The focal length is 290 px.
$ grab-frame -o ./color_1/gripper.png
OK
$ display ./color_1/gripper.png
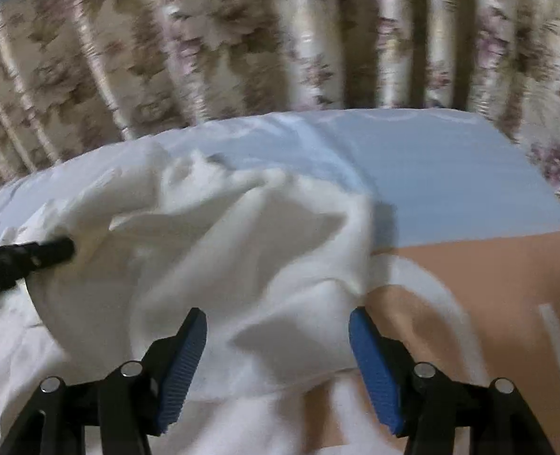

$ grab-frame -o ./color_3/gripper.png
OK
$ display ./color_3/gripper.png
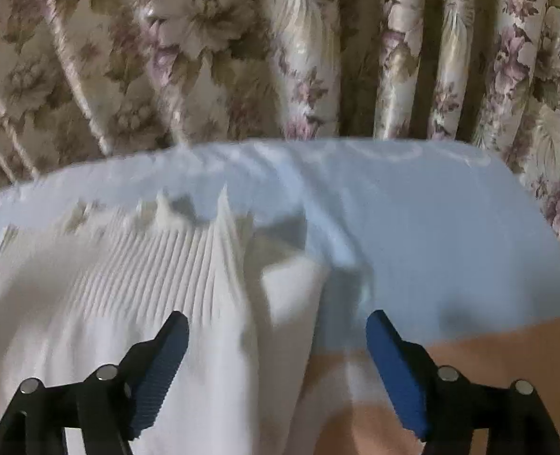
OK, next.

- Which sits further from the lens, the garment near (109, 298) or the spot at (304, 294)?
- The garment near (109, 298)
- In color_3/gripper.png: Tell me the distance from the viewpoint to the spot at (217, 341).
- 0.162 m
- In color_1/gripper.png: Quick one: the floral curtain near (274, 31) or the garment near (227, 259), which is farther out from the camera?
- The floral curtain
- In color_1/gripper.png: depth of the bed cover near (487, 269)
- 0.171 m
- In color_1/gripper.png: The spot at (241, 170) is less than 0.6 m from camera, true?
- Yep
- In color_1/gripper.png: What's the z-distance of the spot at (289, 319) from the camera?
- 0.152 m
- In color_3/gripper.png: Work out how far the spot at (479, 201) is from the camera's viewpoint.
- 0.236 m
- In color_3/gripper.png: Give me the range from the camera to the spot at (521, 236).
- 0.204 m
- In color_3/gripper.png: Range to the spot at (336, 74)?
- 0.382 m
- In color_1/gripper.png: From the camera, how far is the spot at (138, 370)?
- 0.070 m
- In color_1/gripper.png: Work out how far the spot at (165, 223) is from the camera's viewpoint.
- 0.217 m
